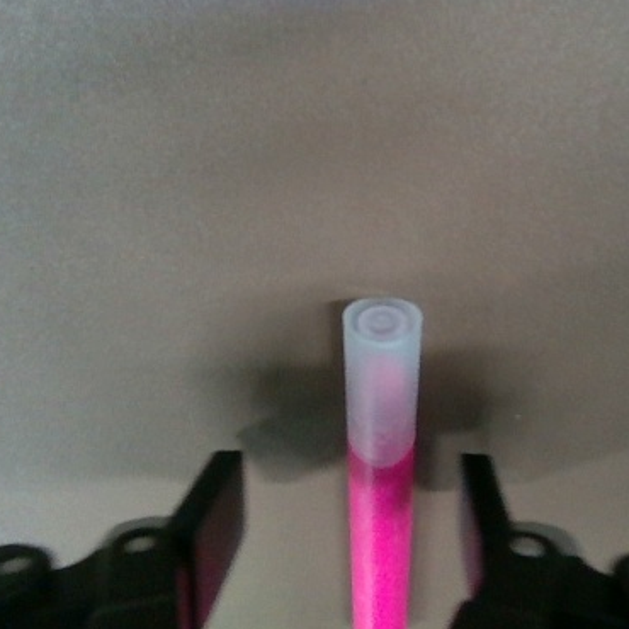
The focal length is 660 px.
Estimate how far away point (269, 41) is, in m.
0.10
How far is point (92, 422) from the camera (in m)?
0.16
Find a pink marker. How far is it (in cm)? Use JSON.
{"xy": [379, 325], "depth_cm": 13.1}
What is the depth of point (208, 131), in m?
0.12
